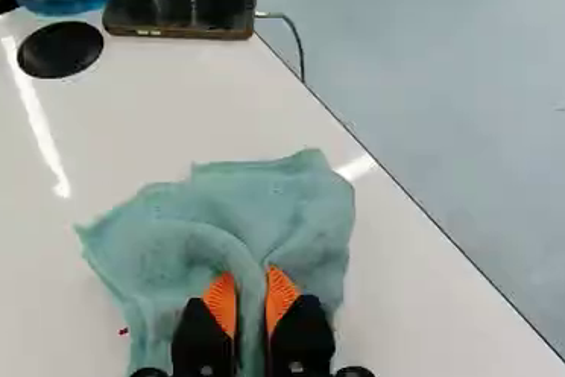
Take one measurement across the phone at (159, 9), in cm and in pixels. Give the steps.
True size: about 16.3 cm
Opposite edges: (105, 8), (254, 13)
Size in the image = sqrt((254 - 105)^2 + (13 - 8)^2) = 149 px
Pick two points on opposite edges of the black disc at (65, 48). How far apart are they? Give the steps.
True size: about 9.0 cm
Opposite edges: (17, 57), (102, 42)
Size in the image = sqrt((102 - 17)^2 + (57 - 42)^2) = 86 px
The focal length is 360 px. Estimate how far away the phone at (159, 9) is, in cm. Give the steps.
Distance = focal length * true size / size in the image = 360 * 16.3 / 149 = 39.4 cm
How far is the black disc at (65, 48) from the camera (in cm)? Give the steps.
Distance = focal length * true size / size in the image = 360 * 9.0 / 86 = 37.7 cm
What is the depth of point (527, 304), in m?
1.042
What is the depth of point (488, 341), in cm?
24.3
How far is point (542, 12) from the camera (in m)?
1.649
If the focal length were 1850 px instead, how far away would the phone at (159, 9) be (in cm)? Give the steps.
Distance = focal length * true size / size in the image = 1850 * 16.3 / 149 = 202.4 cm
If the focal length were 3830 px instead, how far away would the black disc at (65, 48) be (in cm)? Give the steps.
Distance = focal length * true size / size in the image = 3830 * 9.0 / 86 = 400.8 cm
